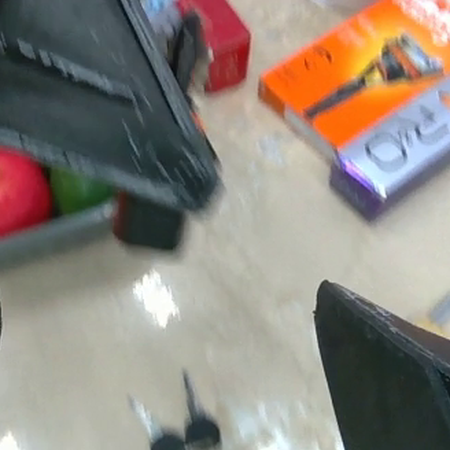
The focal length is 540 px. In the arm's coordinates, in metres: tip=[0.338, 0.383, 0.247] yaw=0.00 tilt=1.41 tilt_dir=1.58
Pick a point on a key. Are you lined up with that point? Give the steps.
Key: at (200, 431)
Spot straight below the gripper: (195, 438)
Error right in the image ~ 0.003 m
Error up in the image ~ 0.004 m
Image right, in the arm's axes = (cos(yaw), sin(yaw)) = (cos(0.00), sin(0.00)) = (1.000, 0.000)
Image up, in the arm's axes = (-sin(yaw), cos(yaw)) = (0.000, 1.000)
Move = error right * image right + error up * image up = 0.003 * (1.000, 0.000) + 0.004 * (0.000, 1.000) = (0.003, 0.004) m
Goal = tip + move = (0.338, 0.383) + (0.003, 0.004) = (0.341, 0.387) m
Length of the move = sqrt(0.003**2 + 0.004**2) = 0.005 m
Lined up (within 0.02 m)? 0.005 < 0.02, so yes
